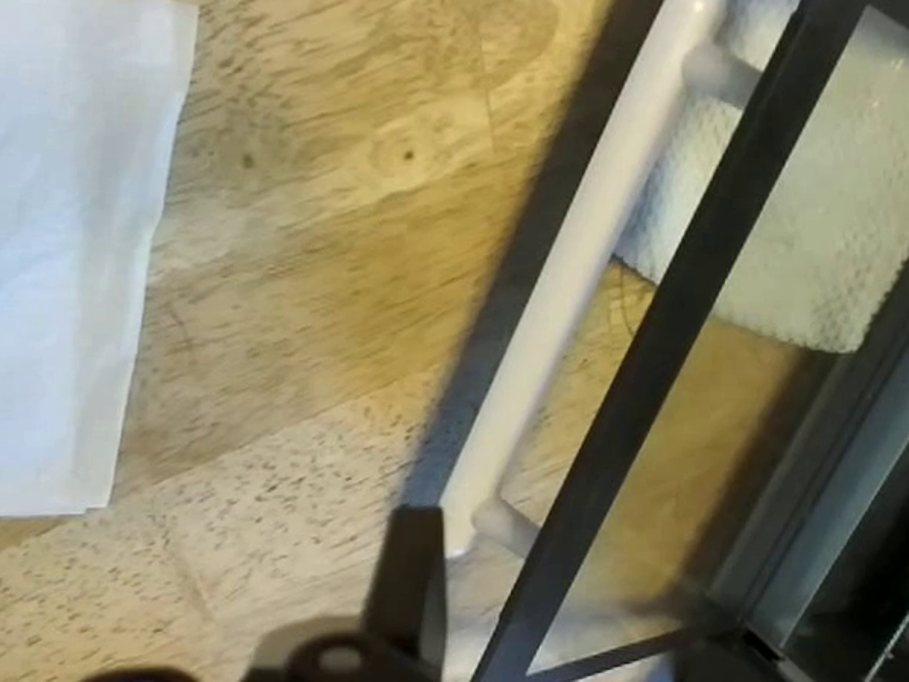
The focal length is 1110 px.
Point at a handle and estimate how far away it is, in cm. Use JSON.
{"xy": [683, 66], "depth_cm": 31.2}
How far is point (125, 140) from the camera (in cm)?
27.4
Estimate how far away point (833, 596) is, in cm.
48.5
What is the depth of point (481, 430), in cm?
35.1
